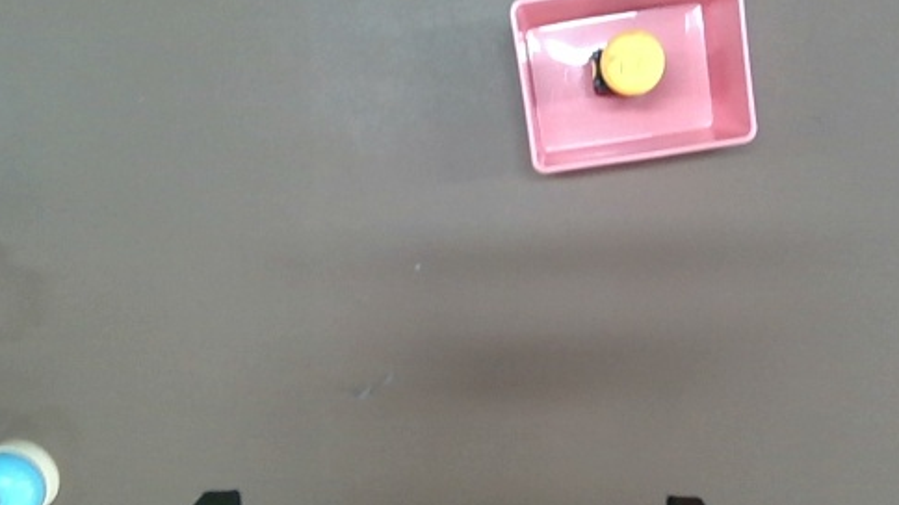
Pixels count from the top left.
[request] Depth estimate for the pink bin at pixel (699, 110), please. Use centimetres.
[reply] 51.9 cm
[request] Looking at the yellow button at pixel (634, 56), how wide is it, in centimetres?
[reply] 3.9 cm
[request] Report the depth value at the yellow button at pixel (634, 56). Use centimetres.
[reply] 43.5 cm
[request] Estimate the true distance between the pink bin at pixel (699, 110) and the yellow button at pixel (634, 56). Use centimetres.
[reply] 10.5 cm
